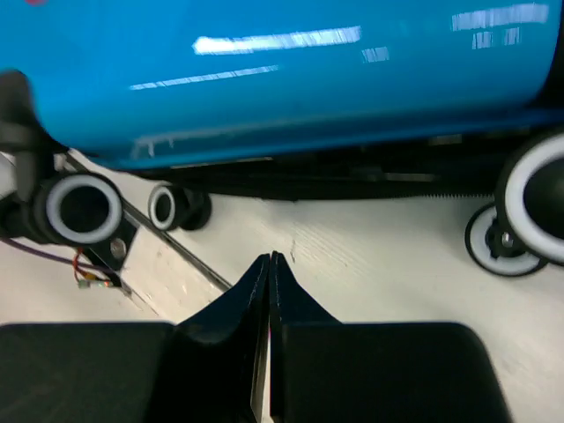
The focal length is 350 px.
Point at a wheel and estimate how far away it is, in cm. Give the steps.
Position in the image: (490, 246)
Endpoints: (470, 219), (523, 275)
Apparent size = √((523 − 470)² + (275 − 219)²) = 77 px
True size ≈ 5.8 cm
Depth = focal length × true size / apparent size = 350 × 5.8 / 77 = 26.4 cm
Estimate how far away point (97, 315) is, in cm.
49.8
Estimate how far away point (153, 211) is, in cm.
40.2
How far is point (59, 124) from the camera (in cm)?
19.6
